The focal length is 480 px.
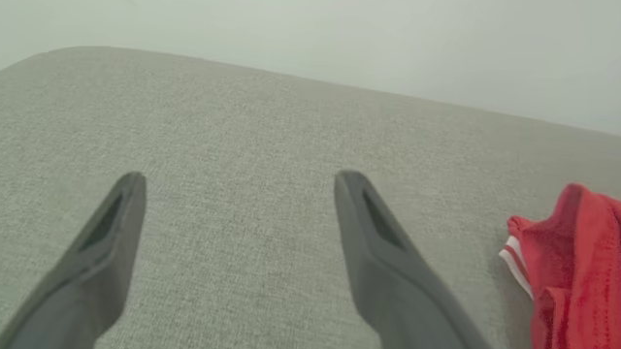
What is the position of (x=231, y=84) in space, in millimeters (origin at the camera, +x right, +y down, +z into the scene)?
(-72, -82, 422)

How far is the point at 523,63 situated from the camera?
0.617m

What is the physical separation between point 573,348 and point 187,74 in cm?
36.2

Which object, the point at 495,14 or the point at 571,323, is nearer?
the point at 571,323

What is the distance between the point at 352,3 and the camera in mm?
595

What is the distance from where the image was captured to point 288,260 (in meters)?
0.244

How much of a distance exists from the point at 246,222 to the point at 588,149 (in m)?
0.308

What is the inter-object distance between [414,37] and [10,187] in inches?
19.74

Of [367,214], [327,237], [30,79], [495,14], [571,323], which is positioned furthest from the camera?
[495,14]

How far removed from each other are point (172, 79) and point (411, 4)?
32.5 cm

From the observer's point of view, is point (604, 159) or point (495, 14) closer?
point (604, 159)

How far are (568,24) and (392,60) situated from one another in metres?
0.199

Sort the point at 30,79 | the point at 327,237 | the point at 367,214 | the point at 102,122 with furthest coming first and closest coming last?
the point at 30,79, the point at 102,122, the point at 327,237, the point at 367,214

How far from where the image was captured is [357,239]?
0.093 m

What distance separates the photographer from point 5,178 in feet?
0.862

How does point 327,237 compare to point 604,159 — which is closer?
point 327,237

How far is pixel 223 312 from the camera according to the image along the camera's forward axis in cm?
21.3

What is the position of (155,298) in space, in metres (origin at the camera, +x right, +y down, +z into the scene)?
(-0.072, 0.058, 0.212)

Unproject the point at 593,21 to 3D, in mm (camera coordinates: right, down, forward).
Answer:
(323, -177, 587)

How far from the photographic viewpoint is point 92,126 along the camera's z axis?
32.2 centimetres

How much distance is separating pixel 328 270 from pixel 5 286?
0.158 meters

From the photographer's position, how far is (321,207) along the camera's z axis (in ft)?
0.927

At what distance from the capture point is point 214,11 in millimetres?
610
